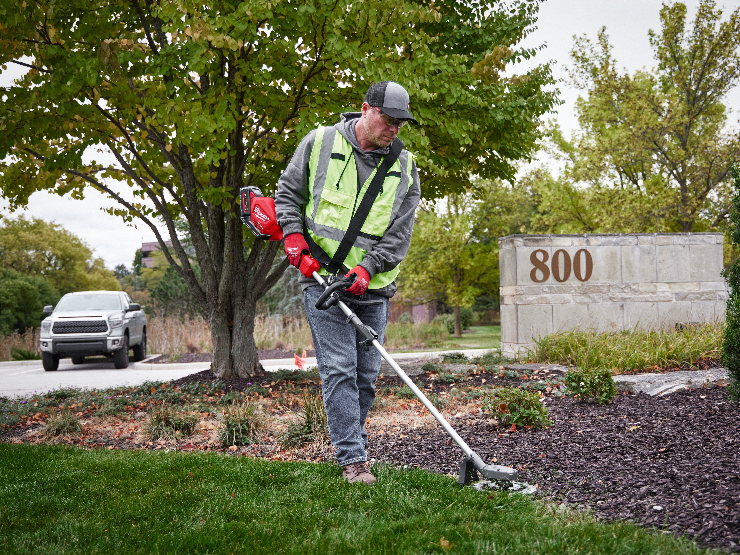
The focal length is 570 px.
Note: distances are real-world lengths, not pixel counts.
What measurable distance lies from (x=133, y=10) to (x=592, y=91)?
15535 millimetres

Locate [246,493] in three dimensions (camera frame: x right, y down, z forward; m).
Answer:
(-0.64, 1.13, 2.98)

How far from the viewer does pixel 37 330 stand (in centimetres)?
1965

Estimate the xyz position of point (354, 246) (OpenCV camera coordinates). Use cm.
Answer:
(-9, -17, 321)

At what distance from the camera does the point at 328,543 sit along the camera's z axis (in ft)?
7.49

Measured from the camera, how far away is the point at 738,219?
13.9ft

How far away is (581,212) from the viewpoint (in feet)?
62.4

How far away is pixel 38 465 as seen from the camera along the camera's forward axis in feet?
12.1

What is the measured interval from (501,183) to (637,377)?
1543 centimetres

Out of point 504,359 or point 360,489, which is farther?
point 504,359

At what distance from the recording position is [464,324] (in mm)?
25802

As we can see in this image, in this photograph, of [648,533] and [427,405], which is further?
[427,405]

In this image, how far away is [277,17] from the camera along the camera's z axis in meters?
5.89

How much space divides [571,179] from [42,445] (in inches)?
707

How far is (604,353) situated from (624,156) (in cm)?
1199

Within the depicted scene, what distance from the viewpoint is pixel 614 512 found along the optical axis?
2515 mm

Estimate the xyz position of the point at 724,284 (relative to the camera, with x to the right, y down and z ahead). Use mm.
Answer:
(5769, 110, 9117)

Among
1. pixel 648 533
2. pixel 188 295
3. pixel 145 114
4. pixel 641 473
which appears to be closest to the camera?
pixel 648 533

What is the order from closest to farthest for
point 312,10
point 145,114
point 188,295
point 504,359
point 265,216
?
point 265,216 → point 312,10 → point 145,114 → point 504,359 → point 188,295

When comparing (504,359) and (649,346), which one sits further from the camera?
(504,359)

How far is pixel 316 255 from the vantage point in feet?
10.6

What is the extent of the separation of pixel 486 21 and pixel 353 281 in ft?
23.2

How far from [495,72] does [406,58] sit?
1815 millimetres
